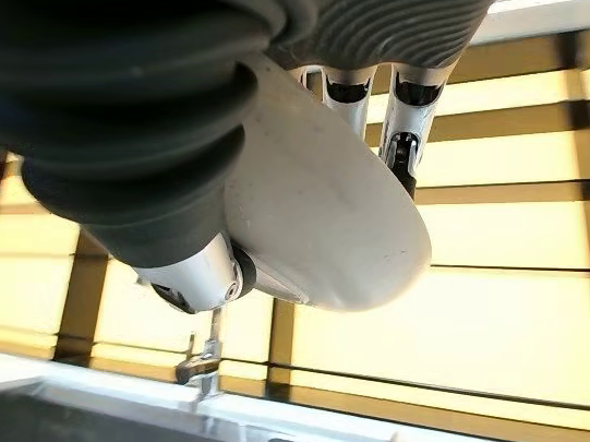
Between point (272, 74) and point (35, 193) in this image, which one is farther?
point (272, 74)

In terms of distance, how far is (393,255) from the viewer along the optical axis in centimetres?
16.0

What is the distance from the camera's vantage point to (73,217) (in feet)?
0.247

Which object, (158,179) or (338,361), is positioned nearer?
(158,179)

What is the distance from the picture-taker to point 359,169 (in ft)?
0.486

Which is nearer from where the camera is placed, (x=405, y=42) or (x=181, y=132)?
(x=181, y=132)

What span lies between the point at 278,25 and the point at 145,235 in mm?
57

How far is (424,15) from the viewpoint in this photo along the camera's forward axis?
91 mm

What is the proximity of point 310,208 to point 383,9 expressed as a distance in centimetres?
7.5

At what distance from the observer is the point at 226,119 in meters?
0.070

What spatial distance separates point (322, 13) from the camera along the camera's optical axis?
0.289ft

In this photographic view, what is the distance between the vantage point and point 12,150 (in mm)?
64

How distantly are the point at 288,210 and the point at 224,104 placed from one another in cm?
7.6

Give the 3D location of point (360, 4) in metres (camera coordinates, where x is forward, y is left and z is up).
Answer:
(0.087, -0.016, 0.052)

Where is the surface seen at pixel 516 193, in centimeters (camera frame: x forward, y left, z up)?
(80.4, -51.2, 6.2)

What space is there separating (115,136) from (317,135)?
0.306 ft

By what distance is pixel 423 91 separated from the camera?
151 millimetres
